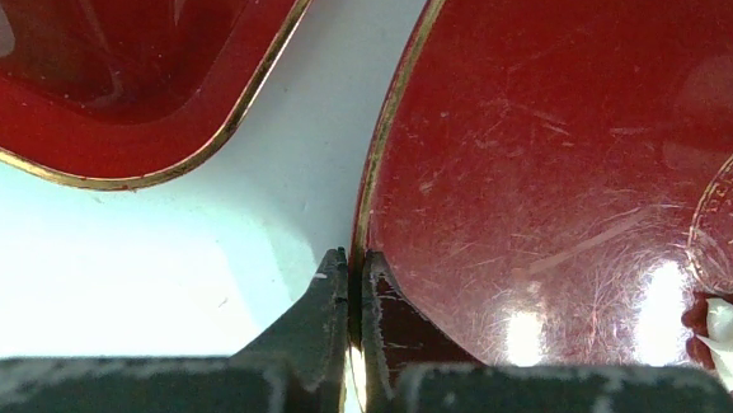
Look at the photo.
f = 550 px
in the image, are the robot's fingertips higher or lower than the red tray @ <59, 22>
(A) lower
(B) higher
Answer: (A)
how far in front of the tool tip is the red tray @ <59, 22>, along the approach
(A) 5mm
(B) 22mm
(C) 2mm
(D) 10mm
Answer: (B)
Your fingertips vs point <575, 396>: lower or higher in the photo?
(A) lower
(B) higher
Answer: (B)
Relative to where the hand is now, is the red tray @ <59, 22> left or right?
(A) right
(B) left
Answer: (B)
